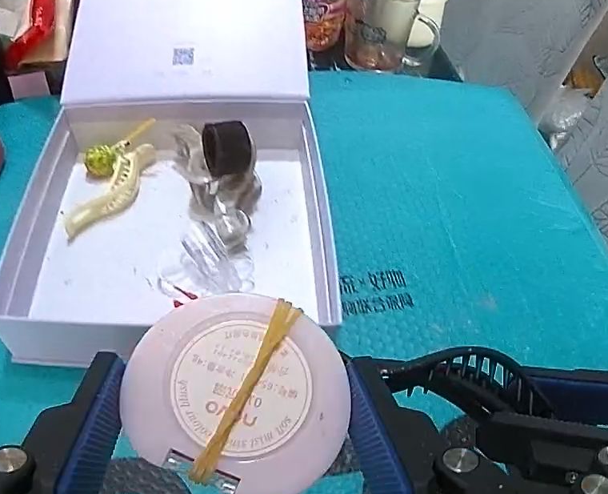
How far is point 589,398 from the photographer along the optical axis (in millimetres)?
141

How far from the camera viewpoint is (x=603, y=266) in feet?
1.300

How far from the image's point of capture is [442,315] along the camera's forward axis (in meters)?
0.356

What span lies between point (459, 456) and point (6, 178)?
451 millimetres

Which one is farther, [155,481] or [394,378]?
[155,481]

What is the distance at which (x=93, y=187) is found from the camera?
0.396 m

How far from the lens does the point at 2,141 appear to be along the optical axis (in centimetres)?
42.2

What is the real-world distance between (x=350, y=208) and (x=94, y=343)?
235mm

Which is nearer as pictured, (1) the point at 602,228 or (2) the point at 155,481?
(2) the point at 155,481

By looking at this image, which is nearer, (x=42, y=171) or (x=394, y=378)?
(x=394, y=378)

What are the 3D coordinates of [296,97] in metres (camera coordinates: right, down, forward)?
(-0.004, -0.128, 0.408)

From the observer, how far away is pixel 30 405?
0.903ft

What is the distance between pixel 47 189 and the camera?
354 millimetres

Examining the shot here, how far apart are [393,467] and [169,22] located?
1.426ft

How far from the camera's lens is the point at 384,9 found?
19.62 inches

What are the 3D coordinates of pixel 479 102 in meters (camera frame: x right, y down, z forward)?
(0.204, -0.161, 0.517)

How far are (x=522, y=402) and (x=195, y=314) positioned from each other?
114 millimetres

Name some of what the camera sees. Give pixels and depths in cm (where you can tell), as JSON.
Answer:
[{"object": "yellow rubber band", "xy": [248, 391]}, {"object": "teal mat", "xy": [456, 206], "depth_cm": 42.7}, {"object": "clear clip", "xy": [207, 259]}, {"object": "cream hair clip", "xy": [107, 198], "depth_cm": 37.2}, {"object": "open lilac box", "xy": [315, 174], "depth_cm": 37.5}]
